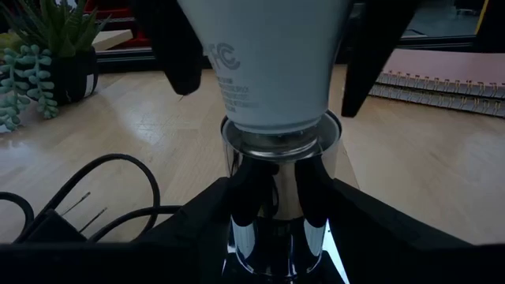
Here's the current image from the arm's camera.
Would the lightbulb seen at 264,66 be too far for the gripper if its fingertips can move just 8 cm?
no
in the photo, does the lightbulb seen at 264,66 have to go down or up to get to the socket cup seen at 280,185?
down
